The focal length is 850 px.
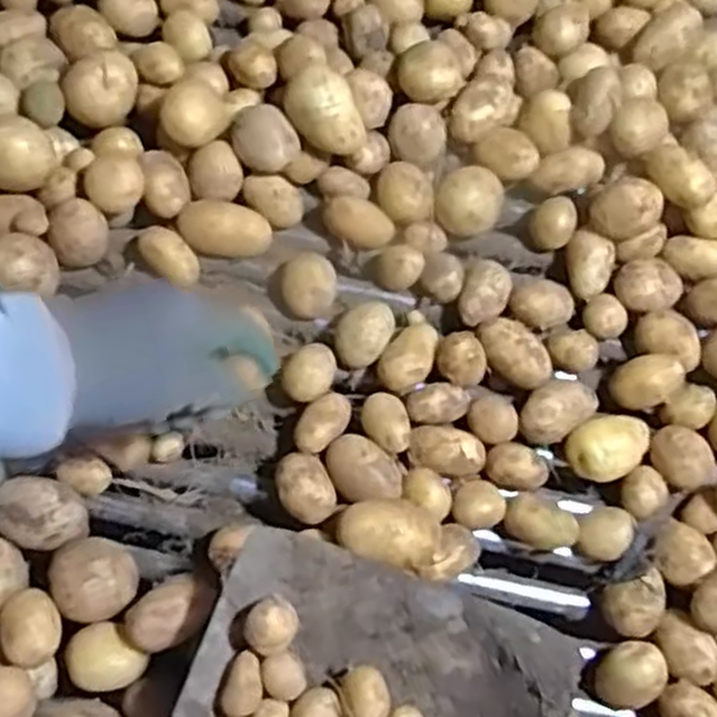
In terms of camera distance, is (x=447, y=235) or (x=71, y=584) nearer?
(x=71, y=584)

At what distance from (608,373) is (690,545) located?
0.133 metres

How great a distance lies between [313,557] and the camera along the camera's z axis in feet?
1.537

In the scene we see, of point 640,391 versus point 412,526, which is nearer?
point 412,526

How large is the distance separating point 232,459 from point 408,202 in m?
0.222

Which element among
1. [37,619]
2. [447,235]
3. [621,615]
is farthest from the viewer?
[447,235]

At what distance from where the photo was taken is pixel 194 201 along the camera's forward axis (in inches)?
23.60

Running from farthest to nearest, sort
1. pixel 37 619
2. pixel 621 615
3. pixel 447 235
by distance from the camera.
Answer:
1. pixel 447 235
2. pixel 621 615
3. pixel 37 619

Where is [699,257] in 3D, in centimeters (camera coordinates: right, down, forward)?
(24.9, -7.4, 61.6)

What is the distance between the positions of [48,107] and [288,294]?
0.214 meters

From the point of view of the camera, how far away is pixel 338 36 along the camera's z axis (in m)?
0.654

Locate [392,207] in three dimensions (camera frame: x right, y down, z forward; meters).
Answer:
(0.025, -0.111, 0.617)

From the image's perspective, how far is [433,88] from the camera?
60.7cm

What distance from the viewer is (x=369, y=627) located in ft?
1.525

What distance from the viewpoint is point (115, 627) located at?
0.508 metres

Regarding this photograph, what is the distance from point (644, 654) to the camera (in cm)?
52.8

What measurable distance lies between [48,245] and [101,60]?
0.443 feet

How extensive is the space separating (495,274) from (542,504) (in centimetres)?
16.1

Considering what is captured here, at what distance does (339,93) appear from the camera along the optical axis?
575 mm

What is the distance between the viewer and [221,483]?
57.2 cm

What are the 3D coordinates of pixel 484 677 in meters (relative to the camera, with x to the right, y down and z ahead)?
(0.066, 0.166, 0.446)

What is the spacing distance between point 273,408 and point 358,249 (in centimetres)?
13.3
